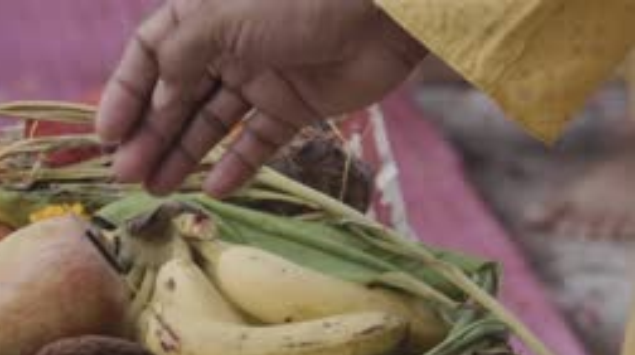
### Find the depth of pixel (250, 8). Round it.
1.3 meters

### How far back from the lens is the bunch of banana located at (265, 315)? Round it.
1.3 meters

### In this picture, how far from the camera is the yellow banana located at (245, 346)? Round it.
1.3 meters

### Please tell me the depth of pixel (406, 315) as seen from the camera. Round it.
1.3 meters

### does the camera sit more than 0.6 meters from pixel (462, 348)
Yes

